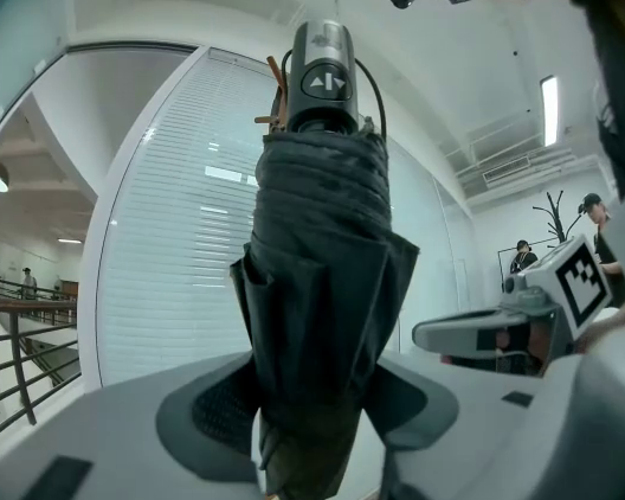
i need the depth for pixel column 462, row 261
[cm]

It's about 149.6 centimetres away.

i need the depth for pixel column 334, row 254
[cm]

It's about 5.8 centimetres away.

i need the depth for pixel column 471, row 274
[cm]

It's about 163.0 centimetres away.

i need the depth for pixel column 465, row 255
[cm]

It's about 162.8 centimetres away.

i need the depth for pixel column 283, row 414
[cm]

It's about 6.8 centimetres away.

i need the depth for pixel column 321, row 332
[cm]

It's about 6.2 centimetres away.

